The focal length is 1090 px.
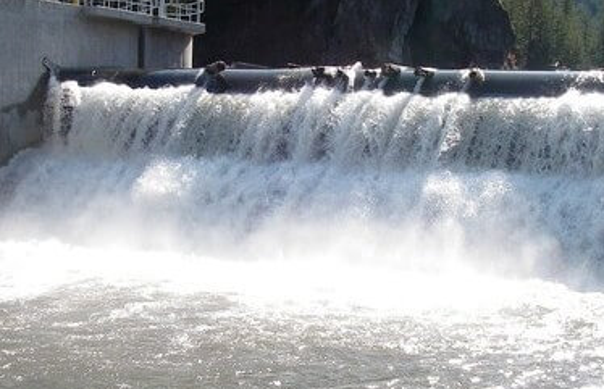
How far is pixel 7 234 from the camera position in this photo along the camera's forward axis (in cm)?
2019

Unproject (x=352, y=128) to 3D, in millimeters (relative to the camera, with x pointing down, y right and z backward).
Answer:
(-1121, 862, -18314)

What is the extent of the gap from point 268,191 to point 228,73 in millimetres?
4291

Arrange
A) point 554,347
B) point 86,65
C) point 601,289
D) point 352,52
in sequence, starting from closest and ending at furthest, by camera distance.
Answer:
point 554,347
point 601,289
point 86,65
point 352,52

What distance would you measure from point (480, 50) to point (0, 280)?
126ft

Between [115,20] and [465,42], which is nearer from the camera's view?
[115,20]

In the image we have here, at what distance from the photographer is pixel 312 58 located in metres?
47.4

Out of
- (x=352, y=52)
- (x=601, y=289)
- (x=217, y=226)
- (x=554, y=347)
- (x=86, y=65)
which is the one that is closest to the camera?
(x=554, y=347)

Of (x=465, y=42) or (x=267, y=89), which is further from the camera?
(x=465, y=42)

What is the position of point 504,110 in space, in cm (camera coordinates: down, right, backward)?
(-133, 320, -1704)

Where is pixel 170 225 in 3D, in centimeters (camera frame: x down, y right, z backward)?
(51, -220, -1826)

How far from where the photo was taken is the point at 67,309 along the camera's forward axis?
12.3m

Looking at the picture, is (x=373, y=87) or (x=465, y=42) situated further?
(x=465, y=42)

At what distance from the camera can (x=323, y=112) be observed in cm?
1888

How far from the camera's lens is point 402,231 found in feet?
52.5

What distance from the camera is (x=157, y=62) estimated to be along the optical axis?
27.3m

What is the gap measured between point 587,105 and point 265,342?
8.00 metres

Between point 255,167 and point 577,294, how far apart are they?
7.24 metres

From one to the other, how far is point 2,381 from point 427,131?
9.82 metres

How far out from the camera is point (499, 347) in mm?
10292

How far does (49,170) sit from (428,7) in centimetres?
3190

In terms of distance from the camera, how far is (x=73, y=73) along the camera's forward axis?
23.3 metres

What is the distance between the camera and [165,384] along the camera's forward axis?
29.7 feet
